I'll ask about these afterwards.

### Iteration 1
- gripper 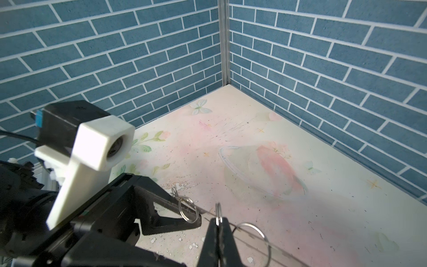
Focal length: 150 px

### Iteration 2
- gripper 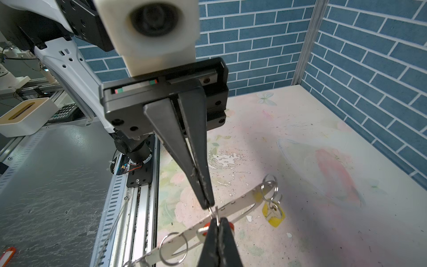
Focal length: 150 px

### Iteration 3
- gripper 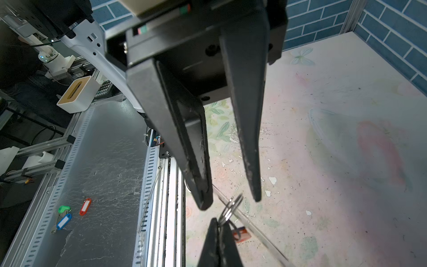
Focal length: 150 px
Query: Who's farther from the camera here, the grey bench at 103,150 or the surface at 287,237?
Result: The grey bench at 103,150, it's more distant.
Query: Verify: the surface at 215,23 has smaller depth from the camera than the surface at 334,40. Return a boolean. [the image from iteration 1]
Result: False
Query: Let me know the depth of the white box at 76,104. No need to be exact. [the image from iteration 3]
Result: Depth: 71 cm.
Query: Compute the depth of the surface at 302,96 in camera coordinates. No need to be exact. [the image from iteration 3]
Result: Roughly 50 cm from the viewpoint.
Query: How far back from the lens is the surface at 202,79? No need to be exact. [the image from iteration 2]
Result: The camera is 12 cm from the surface at 202,79.
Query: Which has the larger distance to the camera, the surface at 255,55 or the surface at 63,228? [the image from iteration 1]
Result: That's the surface at 255,55.
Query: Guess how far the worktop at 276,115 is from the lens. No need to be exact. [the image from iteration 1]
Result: Somewhere near 60 cm.
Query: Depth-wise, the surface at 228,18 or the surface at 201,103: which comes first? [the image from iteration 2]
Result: That would be the surface at 201,103.
